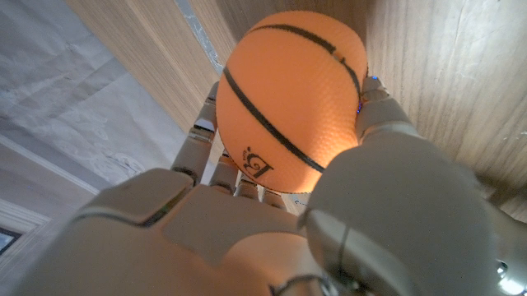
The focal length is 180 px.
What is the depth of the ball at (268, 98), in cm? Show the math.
Actual size: about 7.8 cm
Endpoints: (217, 92), (357, 109)
Size in the image = sqrt((357 - 217)^2 + (109 - 92)^2) = 141 px
Distance from the camera = focal length * actual size / size in the image = 180 * 7.8 / 141 = 10.0 cm
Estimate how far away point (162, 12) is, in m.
0.222
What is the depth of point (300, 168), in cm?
9.8
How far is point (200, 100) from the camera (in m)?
0.338
